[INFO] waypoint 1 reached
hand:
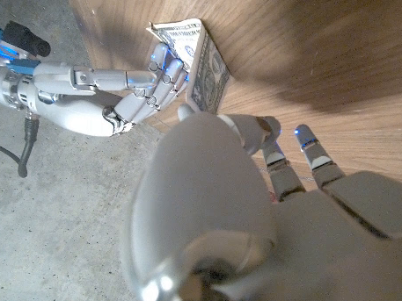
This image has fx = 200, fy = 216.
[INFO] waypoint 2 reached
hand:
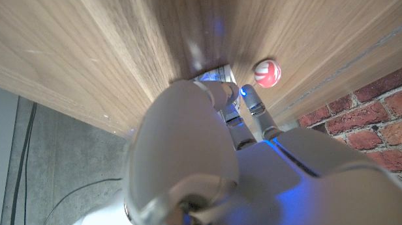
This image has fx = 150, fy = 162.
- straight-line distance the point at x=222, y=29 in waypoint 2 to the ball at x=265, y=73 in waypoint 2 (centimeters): 8.6
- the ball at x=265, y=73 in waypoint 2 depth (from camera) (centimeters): 18.7
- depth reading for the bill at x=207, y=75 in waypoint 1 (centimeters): 18.0
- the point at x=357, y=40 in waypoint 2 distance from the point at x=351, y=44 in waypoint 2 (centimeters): 0.7
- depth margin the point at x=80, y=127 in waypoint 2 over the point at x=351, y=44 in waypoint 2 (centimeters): 63.1
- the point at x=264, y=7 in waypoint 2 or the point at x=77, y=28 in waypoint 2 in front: point at x=77, y=28 in waypoint 2
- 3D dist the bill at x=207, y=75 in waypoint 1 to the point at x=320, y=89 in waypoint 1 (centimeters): 10.0
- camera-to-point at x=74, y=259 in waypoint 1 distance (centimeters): 84.4
